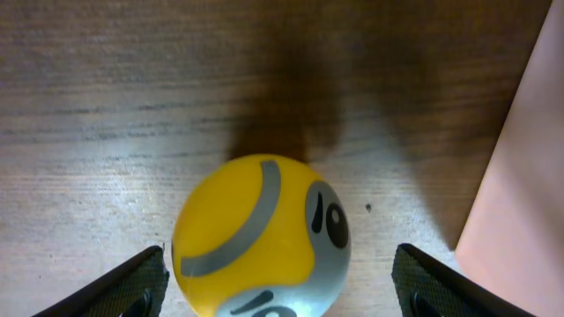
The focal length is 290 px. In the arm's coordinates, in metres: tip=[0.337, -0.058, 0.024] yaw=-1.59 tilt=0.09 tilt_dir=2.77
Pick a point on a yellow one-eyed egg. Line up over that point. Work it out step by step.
Yellow one-eyed egg: pixel (261, 236)
Spot straight below the gripper: (283, 194)
Gap right in the image ≈ -0.004 m
Gap up in the image ≈ 0.024 m (measured parallel to the ground, though from here the point appears below the landing spot)
Image right, in the arm's axes = (cos(yaw), sin(yaw)) = (cos(-1.59), sin(-1.59)) = (-0.019, -1.000)
Image up, in the arm's axes = (-sin(yaw), cos(yaw)) = (1.000, -0.019)
Move = gap right * image right + gap up * image up = -0.004 * (-0.019, -1.000) + 0.024 * (1.000, -0.019) = (0.024, 0.004) m
Goal = tip + move = (0.337, -0.058) + (0.024, 0.004) = (0.361, -0.054) m
Distance to move = sqrt(0.024^2 + 0.004^2) = 0.024 m
Lined up already (within 0.02 m)? 0.024 >= 0.02, so no
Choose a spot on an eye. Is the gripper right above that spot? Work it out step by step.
Eye: pixel (336, 220)
Spot straight below the gripper: (283, 194)
Gap right in the image ≈ 0.017 m
Gap up in the image ≈ 0.020 m (measured parallel to the ground, though from here the point appears below the landing spot)
Image right, in the arm's axes = (cos(yaw), sin(yaw)) = (cos(-1.59), sin(-1.59)) = (-0.019, -1.000)
Image up, in the arm's axes = (-sin(yaw), cos(yaw)) = (1.000, -0.019)
Move = gap right * image right + gap up * image up = 0.017 * (-0.019, -1.000) + 0.020 * (1.000, -0.019) = (0.020, -0.017) m
Goal = tip + move = (0.337, -0.058) + (0.020, -0.017) = (0.357, -0.075) m
Distance to move = sqrt(0.020^2 + (-0.017)^2) = 0.026 m
Lined up (within 0.02 m)? 0.026 >= 0.02, so no
